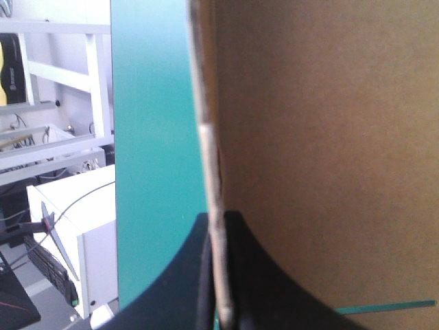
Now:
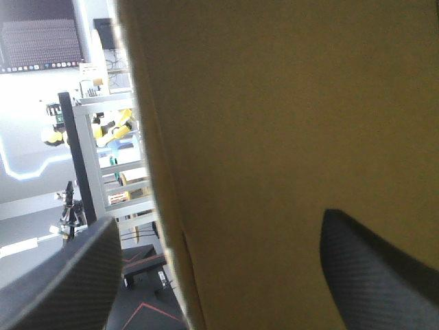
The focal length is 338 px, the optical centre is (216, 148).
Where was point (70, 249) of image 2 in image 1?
on the gripper
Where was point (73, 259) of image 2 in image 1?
on the gripper
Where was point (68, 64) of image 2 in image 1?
out of view
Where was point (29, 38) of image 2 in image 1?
out of view
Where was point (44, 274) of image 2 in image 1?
on the gripper
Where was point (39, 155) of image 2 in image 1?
out of view
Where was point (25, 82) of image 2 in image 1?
out of view
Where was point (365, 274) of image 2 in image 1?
on the gripper
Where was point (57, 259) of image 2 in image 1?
on the gripper
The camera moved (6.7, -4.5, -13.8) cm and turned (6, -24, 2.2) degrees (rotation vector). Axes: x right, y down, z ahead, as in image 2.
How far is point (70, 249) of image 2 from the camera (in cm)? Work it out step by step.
Same point in image 1: it moves with the camera, so can't triangulate
Depth by eye ≈ 9.1 cm
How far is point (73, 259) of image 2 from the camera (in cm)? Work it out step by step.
Same point in image 1: it moves with the camera, so can't triangulate
Depth by eye ≈ 8.7 cm
